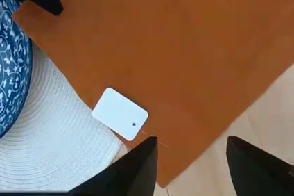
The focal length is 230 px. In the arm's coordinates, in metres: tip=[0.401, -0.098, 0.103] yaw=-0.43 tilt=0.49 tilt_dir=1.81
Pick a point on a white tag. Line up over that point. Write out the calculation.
White tag: at (121, 113)
Spot straight below the gripper: (217, 127)
Gap right in the image ~ -0.094 m
Gap up in the image ~ 0.012 m
Image right, in the arm's axes = (cos(yaw), sin(yaw)) = (cos(-0.43), sin(-0.43)) = (0.909, -0.417)
Image up, in the arm's axes = (-sin(yaw), cos(yaw)) = (0.417, 0.909)
Move = gap right * image right + gap up * image up = -0.094 * (0.909, -0.417) + 0.012 * (0.417, 0.909) = (-0.080, 0.050) m
Target = tip + move = (0.401, -0.098) + (-0.080, 0.050) = (0.321, -0.048) m
Length of the move = sqrt((-0.080)**2 + 0.050**2) = 0.094 m
Lined up before moving (within 0.02 m)? 0.094 >= 0.02, so no
